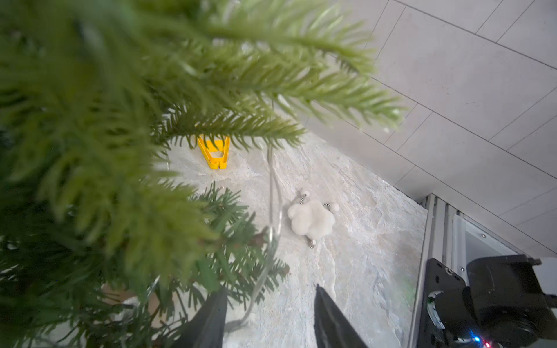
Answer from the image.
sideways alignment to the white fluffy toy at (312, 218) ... right by 3.1 inches
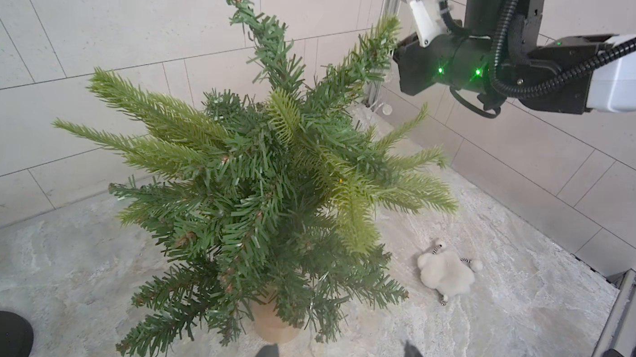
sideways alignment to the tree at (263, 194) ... left by 2.2 inches
